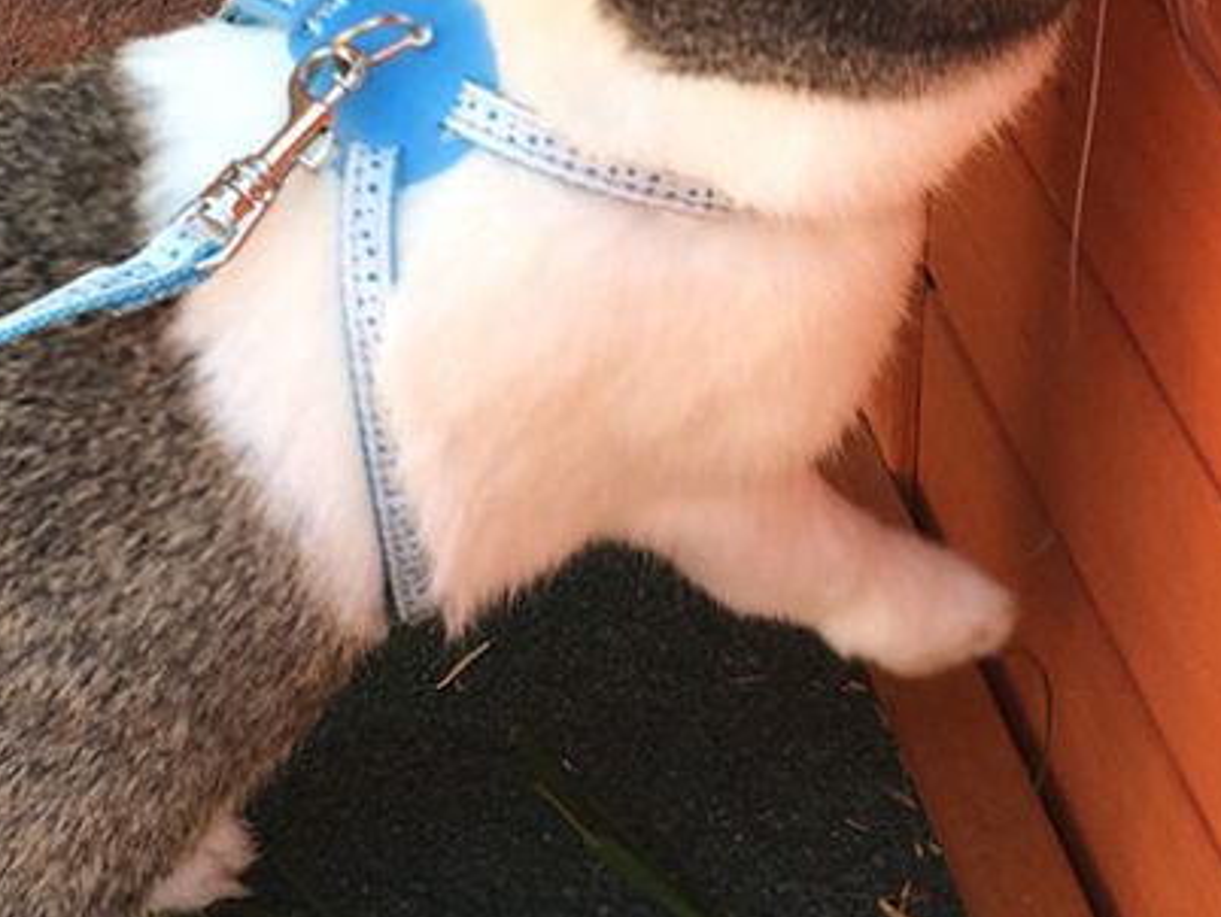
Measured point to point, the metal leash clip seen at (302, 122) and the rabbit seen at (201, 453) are 6.0 cm apart.
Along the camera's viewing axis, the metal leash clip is 68.4 cm out.
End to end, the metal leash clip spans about 4.5 cm.
